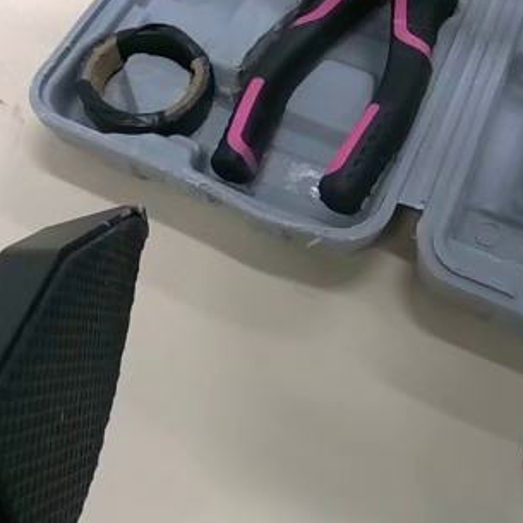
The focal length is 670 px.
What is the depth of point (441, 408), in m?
0.18
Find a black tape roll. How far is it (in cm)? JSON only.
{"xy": [162, 40], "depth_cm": 23.2}
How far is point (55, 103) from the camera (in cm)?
21.9
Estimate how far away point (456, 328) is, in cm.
19.2
